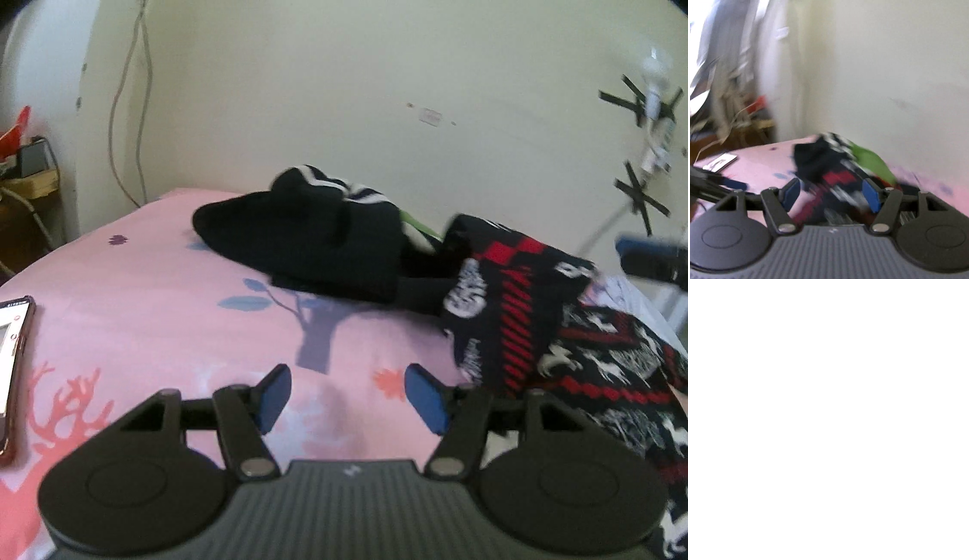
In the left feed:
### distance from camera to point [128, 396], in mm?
152 mm

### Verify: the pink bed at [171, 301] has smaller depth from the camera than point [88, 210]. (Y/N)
Y

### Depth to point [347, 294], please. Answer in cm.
29.1 cm

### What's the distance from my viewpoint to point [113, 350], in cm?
17.7 cm

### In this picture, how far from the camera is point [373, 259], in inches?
11.1 in

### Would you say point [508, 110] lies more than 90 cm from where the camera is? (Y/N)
N

